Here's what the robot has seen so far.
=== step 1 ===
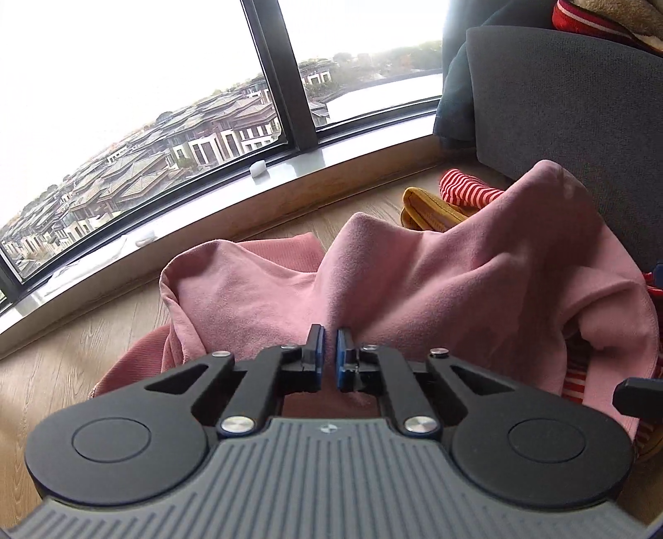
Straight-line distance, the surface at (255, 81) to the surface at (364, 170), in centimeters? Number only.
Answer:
29.0
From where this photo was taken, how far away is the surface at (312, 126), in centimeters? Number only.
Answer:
59.3
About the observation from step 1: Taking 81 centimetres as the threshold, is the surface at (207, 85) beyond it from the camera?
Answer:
no
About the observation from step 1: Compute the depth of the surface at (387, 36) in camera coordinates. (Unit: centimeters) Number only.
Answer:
53.9
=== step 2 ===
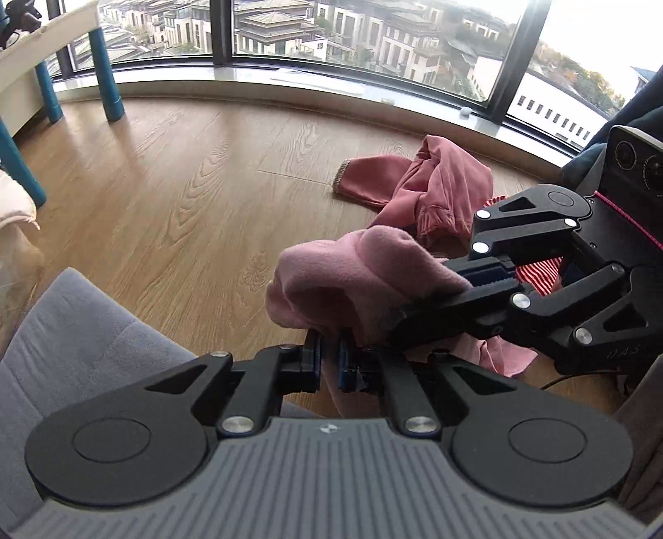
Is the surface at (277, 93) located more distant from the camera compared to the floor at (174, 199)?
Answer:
yes
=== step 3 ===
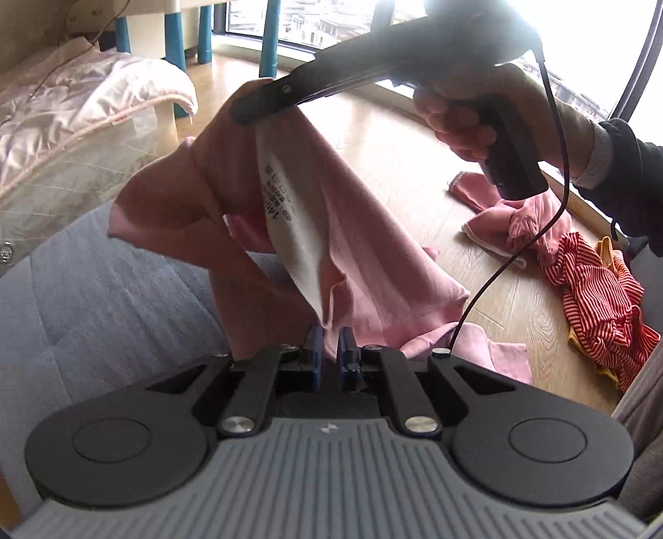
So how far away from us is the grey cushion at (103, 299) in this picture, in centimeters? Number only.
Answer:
31.5
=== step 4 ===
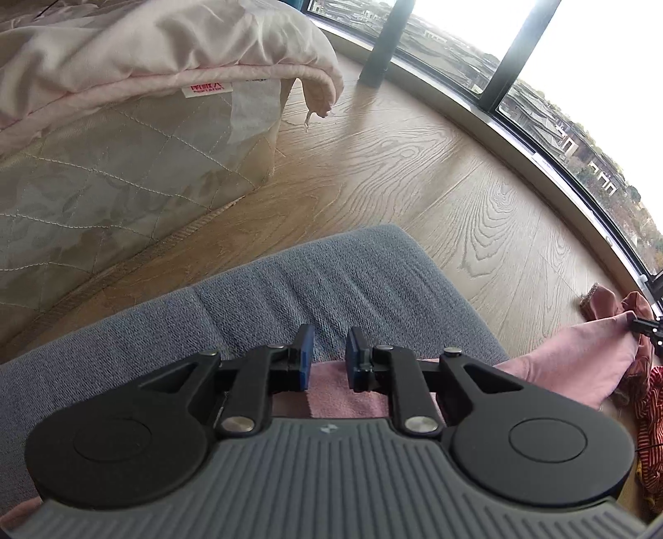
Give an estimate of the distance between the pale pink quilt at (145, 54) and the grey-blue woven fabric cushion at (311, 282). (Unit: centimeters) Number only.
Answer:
18.6
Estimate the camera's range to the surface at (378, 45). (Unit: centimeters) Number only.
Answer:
70.4
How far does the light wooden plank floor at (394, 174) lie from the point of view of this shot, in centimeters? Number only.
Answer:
53.3
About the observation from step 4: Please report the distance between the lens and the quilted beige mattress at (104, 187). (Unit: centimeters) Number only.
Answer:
20.5
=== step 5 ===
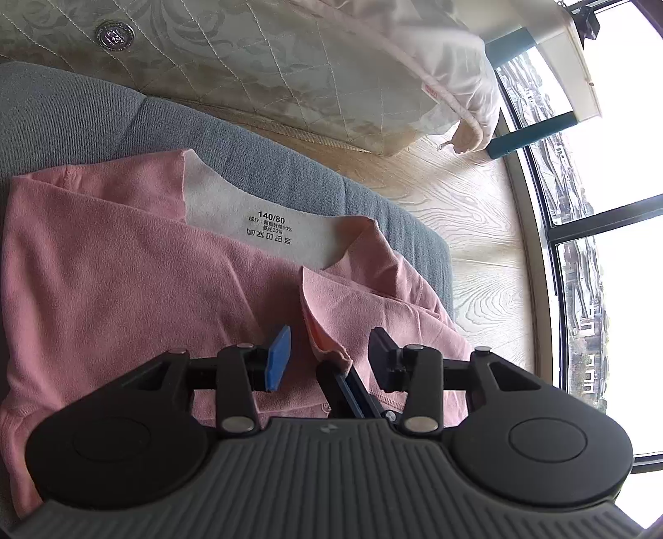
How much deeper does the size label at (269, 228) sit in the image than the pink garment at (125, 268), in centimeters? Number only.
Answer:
7.5
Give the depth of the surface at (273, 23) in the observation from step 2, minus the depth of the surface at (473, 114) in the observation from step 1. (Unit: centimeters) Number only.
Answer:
34.6
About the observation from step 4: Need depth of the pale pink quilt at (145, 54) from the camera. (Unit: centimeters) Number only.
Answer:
12.1
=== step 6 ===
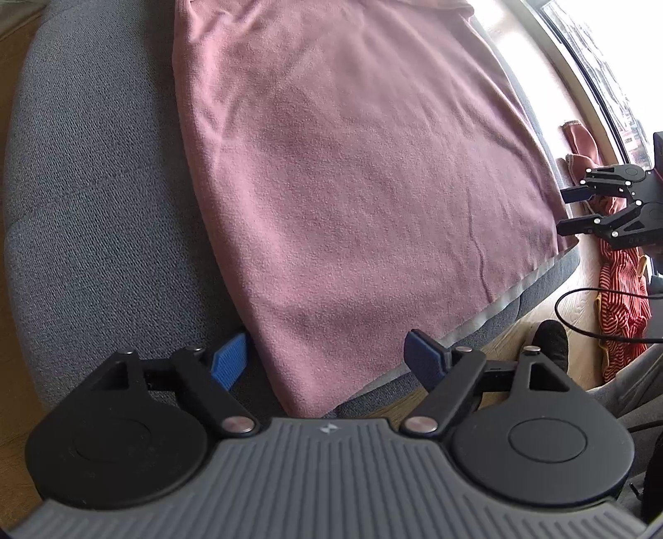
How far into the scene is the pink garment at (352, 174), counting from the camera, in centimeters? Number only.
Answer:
18.8
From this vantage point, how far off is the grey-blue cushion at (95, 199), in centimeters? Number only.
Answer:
13.2
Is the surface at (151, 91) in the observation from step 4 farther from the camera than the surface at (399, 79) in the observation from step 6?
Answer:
no
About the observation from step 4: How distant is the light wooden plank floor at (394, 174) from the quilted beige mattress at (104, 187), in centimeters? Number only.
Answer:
45.8
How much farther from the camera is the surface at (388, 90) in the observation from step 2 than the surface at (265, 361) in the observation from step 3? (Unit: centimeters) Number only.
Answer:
73.5
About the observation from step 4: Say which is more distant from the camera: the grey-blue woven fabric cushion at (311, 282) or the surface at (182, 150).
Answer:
surface at (182, 150)
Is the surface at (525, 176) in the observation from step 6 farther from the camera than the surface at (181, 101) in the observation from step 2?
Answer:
no
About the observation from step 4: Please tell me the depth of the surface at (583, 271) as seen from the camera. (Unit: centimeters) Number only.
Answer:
61.2
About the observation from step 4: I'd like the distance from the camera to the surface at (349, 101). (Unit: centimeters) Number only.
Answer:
66.3
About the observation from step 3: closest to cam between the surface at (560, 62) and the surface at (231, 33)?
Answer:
surface at (560, 62)
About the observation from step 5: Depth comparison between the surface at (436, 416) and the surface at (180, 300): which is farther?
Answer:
surface at (180, 300)
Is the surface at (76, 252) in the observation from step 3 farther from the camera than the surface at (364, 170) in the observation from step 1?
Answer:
no
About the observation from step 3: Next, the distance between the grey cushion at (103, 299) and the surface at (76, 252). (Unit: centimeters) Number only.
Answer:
11.8
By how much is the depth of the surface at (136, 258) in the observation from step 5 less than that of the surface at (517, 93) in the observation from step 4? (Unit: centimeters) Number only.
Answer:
64.2
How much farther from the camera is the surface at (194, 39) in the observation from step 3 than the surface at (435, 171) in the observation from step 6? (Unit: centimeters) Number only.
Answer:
78.7
